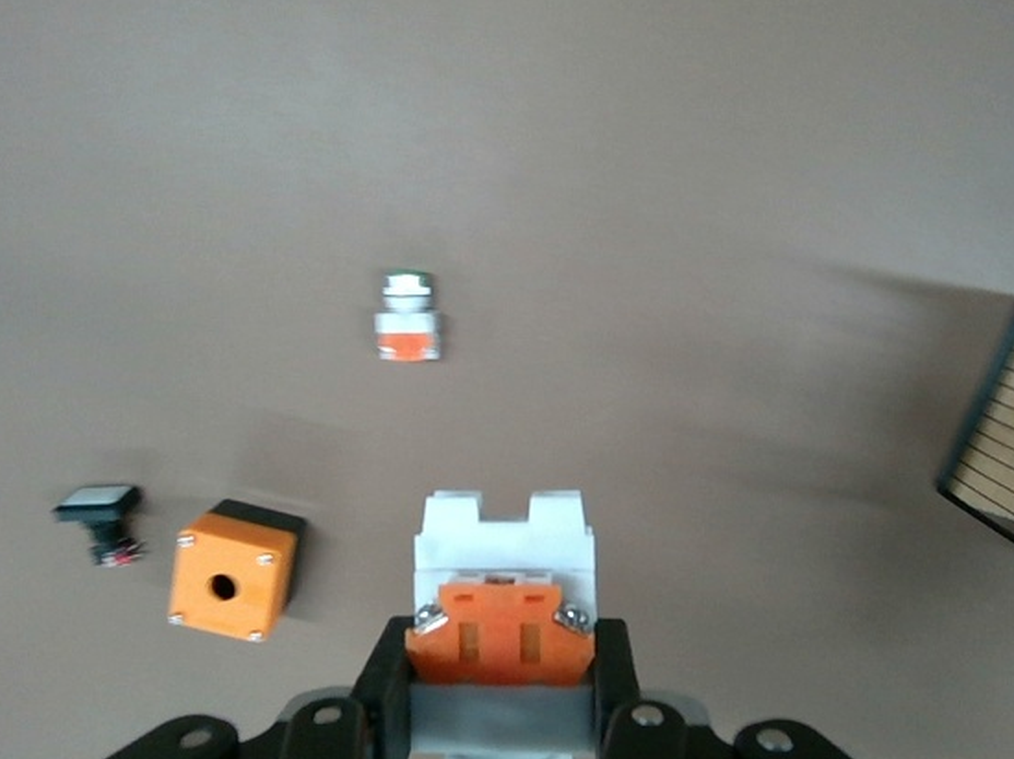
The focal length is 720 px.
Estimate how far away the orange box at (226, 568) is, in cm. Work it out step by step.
Actual size ≈ 8.3 cm
Edge pixels: (176, 556), (291, 584)
Size in pixels = √((291 - 176)² + (584 - 556)²) = 118 px
Depth = focal length × actual size / size in pixels = 720 × 8.3 / 118 = 50.6 cm
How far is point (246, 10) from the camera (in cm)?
48.1
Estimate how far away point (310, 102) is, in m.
0.49
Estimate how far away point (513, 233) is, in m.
0.52
